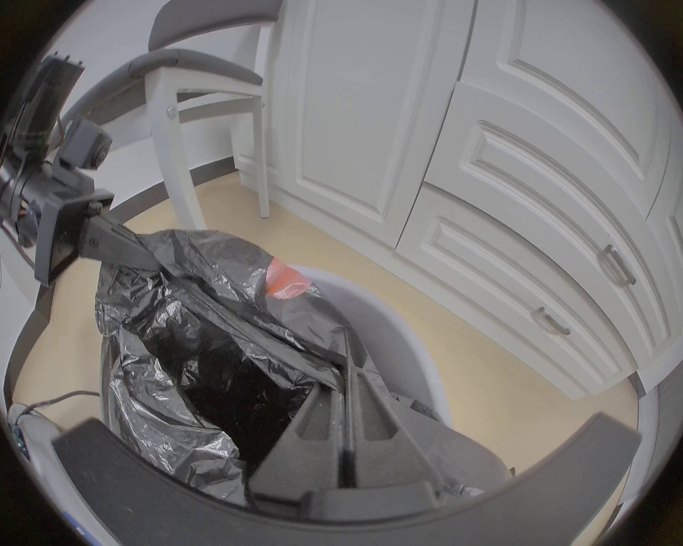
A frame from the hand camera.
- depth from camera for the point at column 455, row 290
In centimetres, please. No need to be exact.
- 40 cm.
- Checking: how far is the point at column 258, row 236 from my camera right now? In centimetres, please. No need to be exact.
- 54 cm.
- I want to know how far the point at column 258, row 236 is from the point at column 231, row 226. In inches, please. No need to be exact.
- 5 in.
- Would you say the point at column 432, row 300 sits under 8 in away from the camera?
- No.
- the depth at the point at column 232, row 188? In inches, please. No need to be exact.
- 29 in.
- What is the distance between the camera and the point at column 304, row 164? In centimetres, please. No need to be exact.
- 47 cm.
